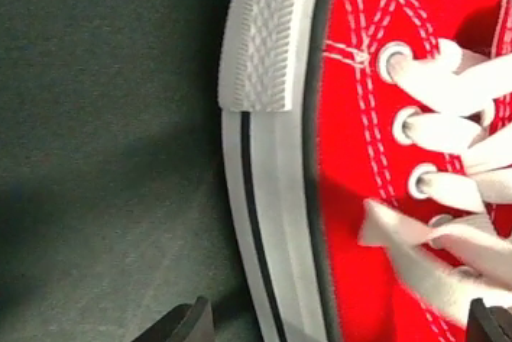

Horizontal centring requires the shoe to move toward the left.
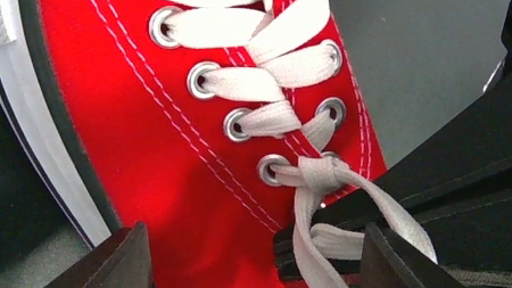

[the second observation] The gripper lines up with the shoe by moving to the left.
